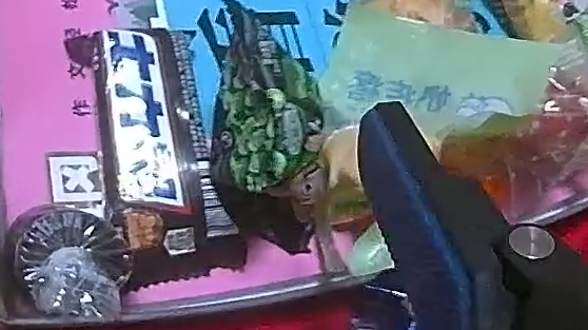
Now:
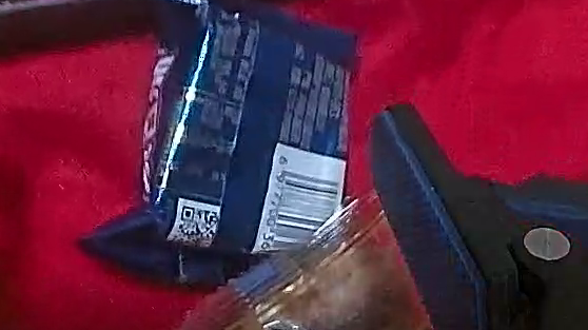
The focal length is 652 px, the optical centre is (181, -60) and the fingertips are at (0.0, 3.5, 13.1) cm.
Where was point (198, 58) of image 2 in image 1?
out of view
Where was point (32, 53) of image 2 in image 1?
[255, 324]
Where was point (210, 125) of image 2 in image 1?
out of view
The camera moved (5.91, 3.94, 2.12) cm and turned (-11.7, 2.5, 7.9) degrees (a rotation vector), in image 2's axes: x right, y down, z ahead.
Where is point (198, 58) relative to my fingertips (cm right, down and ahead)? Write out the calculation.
In image 1: out of view, so can't triangulate
Estimated depth ~ 13.8 cm
Right of the camera = (x - centre x) * depth / focal length = (198 - 181) * 13.8 / 652 = 0.4 cm
Down from the camera = (y - centre y) * depth / focal length = (58 - (-60)) * 13.8 / 652 = 2.5 cm
From the fingertips = (right, down, depth) - fingertips = (0.4, 2.5, 13.8) - (0.0, 3.5, 13.1) = (0.4, -1.0, 0.7) cm
If I closed now, would that point be between the fingertips? maybe
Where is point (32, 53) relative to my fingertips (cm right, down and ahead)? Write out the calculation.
In image 1: (255, 324)
Lens distortion: too large to triangulate
Estimated depth ~ 14.8 cm
Right of the camera = (x - centre x) * depth / focal length = (32 - 181) * 14.8 / 652 = -3.4 cm
Down from the camera = (y - centre y) * depth / focal length = (53 - (-60)) * 14.8 / 652 = 2.6 cm
From the fingertips = (right, down, depth) - fingertips = (-3.4, 2.6, 14.8) - (0.0, 3.5, 13.1) = (-3.4, -0.9, 1.7) cm
If I closed now, would that point be between the fingertips? no
